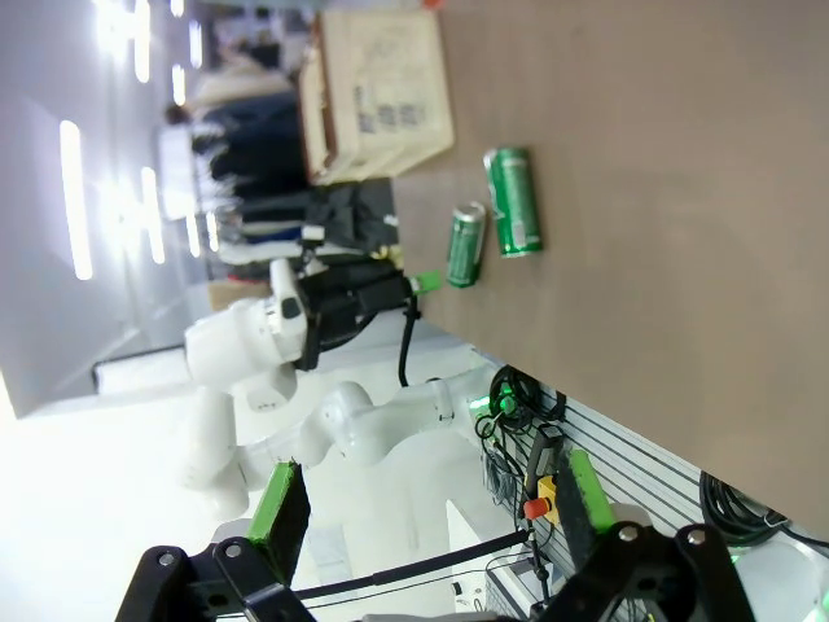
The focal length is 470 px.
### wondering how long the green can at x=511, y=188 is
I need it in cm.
13 centimeters.

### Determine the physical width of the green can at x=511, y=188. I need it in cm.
5 centimeters.

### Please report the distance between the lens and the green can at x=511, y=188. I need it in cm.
52 centimeters.

